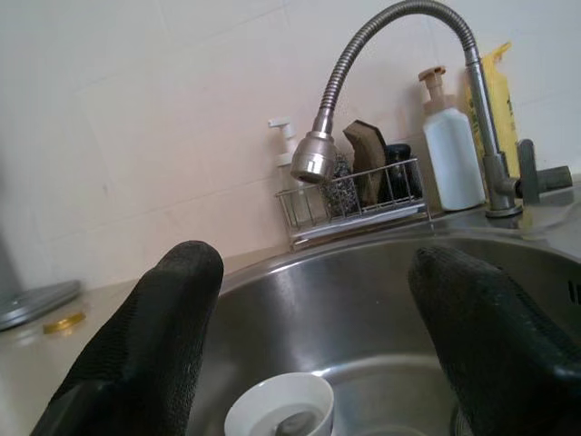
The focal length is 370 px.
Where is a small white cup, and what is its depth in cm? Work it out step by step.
Location: (279, 416)
Edge pixels: (233, 404), (334, 404)
Apparent size = 334 - 233 = 101 px
Real size ~ 11.6 cm
Distance from the camera = focal length * real size / apparent size = 370 * 11.6 / 101 = 42.5 cm
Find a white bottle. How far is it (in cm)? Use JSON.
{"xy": [451, 154], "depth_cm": 47.2}
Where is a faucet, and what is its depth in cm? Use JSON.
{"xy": [343, 65], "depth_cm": 35.1}
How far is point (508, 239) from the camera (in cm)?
36.7
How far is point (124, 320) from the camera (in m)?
0.07
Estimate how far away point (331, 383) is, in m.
0.47
